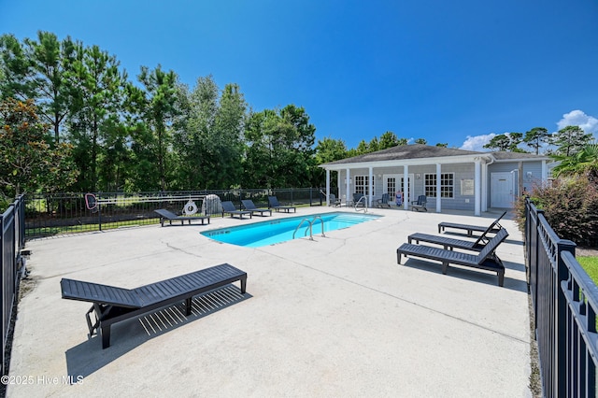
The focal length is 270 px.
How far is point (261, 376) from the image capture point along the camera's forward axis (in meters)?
2.39

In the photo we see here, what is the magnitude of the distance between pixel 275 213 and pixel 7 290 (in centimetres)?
1212

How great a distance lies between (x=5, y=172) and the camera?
9648 millimetres

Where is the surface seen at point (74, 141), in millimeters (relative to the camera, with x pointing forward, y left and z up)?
(15281, 12954, 3312)

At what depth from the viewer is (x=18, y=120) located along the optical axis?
10.1m

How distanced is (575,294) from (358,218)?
523 inches

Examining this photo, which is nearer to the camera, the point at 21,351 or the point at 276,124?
the point at 21,351

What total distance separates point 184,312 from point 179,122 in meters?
18.8

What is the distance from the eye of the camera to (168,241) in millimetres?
7996

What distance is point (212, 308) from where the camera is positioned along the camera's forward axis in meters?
3.74

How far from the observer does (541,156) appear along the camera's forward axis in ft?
49.0

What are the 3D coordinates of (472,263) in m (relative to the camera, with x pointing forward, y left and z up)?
(4.66, -3.05, -1.14)

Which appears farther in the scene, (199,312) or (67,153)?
(67,153)

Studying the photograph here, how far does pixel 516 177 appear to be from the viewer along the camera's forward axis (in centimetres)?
1669

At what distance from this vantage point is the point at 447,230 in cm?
1024

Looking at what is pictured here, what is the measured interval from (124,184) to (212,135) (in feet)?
24.3

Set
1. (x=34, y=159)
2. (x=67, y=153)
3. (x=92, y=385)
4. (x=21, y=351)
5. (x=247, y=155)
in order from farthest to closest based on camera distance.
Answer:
(x=247, y=155), (x=67, y=153), (x=34, y=159), (x=21, y=351), (x=92, y=385)

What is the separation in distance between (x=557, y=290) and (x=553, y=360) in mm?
546

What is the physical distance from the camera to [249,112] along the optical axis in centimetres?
2639

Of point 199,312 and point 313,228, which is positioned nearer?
point 199,312

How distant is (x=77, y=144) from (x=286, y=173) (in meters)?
17.1

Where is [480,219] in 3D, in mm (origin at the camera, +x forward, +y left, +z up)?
(12672, -8687, -960)

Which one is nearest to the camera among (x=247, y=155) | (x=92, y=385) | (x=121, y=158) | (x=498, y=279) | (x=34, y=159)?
(x=92, y=385)
